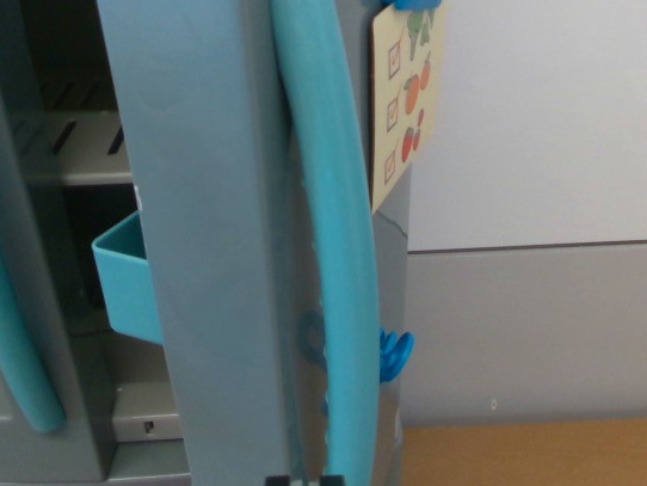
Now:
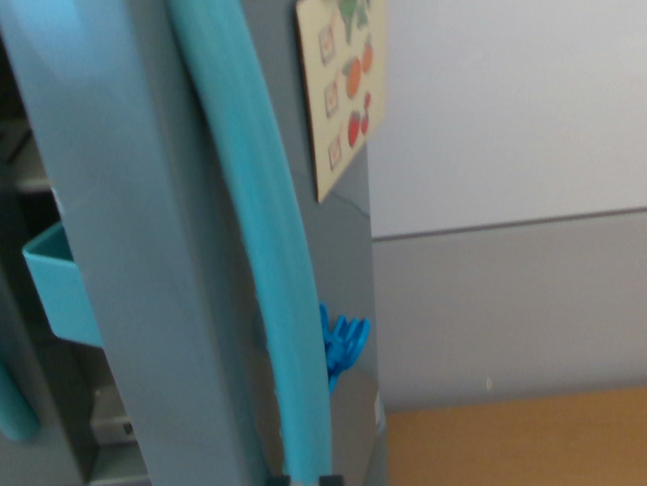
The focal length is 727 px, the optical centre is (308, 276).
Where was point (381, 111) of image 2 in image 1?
[431, 129]
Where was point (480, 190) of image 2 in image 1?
[502, 212]
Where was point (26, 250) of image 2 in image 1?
[95, 243]
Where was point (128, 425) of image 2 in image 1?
[149, 423]
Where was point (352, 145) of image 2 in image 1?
[404, 160]
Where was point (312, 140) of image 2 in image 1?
[371, 152]
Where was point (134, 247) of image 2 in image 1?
[209, 247]
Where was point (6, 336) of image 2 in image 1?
[42, 326]
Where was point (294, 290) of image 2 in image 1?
[360, 300]
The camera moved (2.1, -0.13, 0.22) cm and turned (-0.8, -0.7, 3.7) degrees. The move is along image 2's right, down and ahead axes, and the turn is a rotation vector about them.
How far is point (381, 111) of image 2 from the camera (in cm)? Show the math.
Match in image 1: (431, 129)
Lens distortion: small
With the camera's turn undone = (431, 129) rotated by (0.8, 0.7, -3.7) degrees = (430, 110)
Disparity in x = 430 − 381 = 49 px
Pixels from centre = 430 − 308 = 122 px
Depth = (focal length × move right − pixels from centre × move ahead) ÷ disparity = (727 × 2.1 − 122 × 0.22) ÷ 49 = (1526.7 − 26.84) ÷ 49 = 1499.86 ÷ 49 = 30.6 cm
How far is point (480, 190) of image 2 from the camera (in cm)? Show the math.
Match in image 1: (502, 212)
Lens distortion: small
With the camera's turn undone = (502, 212) rotated by (0.8, 0.7, -3.7) degrees = (507, 189)
Disparity in x = 507 − 480 = 27 px
Pixels from centre = 507 − 308 = 199 px
Depth = (focal length × move right − pixels from centre × move ahead) ÷ disparity = (727 × 2.1 − 199 × 0.22) ÷ 27 = (1526.7 − 43.78) ÷ 27 = 1482.92 ÷ 27 = 54.9 cm
